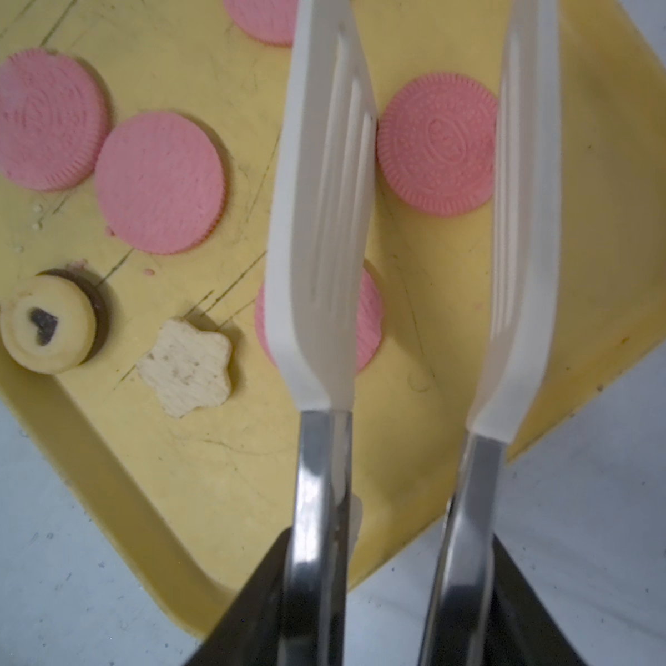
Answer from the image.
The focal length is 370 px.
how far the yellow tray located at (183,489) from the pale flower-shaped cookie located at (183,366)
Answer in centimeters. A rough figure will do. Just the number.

4

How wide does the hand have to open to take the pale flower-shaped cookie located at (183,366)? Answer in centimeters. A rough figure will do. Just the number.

3

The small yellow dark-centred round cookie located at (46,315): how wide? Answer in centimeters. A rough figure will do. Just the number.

3

